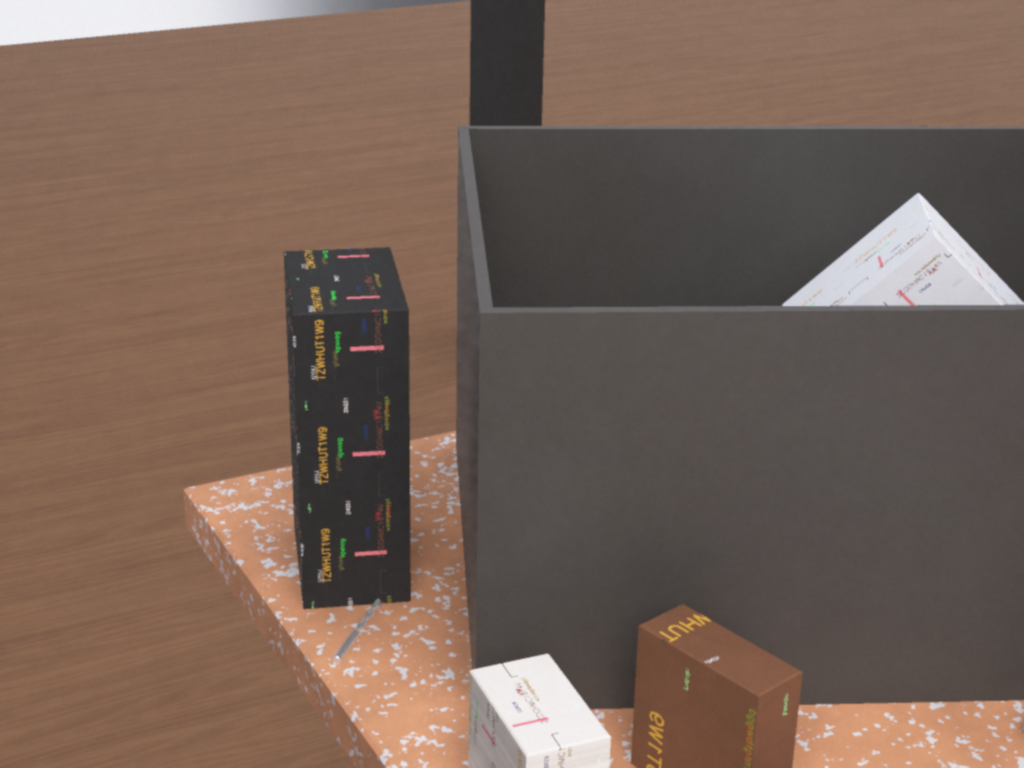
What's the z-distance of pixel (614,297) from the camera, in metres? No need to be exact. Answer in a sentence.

It's roughly 1.1 m from the lens.

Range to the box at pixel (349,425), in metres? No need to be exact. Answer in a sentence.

The box at pixel (349,425) sits about 0.9 m away.

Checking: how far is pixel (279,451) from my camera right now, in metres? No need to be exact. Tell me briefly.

About 2.7 m.

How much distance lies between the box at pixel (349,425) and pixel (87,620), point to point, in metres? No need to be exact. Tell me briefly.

Best guess: 1.5 m.

